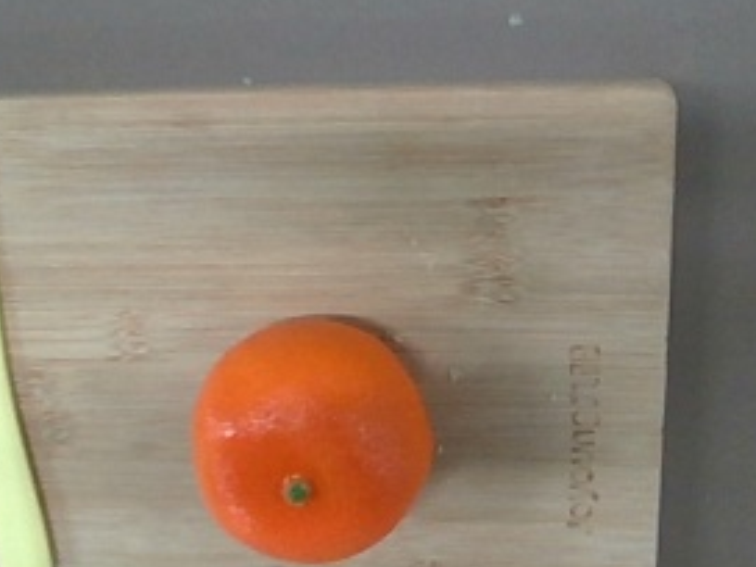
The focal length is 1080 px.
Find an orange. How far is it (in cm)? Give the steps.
Location: (312, 429)
Edge pixels: (271, 325), (348, 554)
Span in pixels = sqrt((348 - 271)^2 + (554 - 325)^2) = 242 px
True span ≈ 7.3 cm
Distance from the camera = focal length * true span / span in pixels = 1080 * 7.3 / 242 = 32.6 cm
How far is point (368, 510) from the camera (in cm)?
31.9
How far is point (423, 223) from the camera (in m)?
0.349
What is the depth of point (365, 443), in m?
0.315
